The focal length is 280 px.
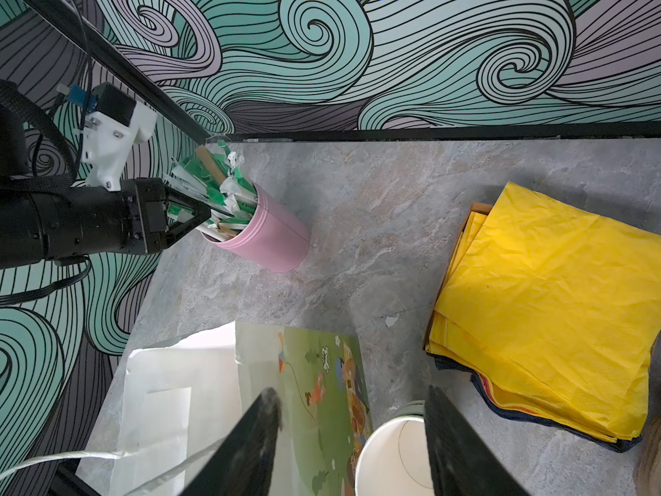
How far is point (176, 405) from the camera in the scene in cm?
26.4

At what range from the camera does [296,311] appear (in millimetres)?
491

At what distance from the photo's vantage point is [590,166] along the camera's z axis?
38.6 centimetres

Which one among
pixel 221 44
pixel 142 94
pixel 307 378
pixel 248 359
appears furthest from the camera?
pixel 142 94

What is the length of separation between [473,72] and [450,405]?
46.9 centimetres

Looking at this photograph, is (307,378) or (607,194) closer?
(307,378)

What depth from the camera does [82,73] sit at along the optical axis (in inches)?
22.00

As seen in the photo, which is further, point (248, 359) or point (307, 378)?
point (307, 378)

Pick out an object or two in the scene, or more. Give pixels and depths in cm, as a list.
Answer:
- pink holder [272,241]: 44.6 cm
- yellow napkin [564,301]: 31.5 cm

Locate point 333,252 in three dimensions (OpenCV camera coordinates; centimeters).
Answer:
(0.7, 0.8, 50.2)

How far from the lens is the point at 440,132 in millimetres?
509

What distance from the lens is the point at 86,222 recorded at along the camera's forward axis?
248mm

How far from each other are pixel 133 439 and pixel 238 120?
2.028ft

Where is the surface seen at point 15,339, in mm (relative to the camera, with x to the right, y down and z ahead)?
(-545, 147, 517)

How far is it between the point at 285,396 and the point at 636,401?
343 millimetres

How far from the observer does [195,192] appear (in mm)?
396

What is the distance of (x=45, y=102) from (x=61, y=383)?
48.8 centimetres

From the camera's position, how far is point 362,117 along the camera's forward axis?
54.9cm
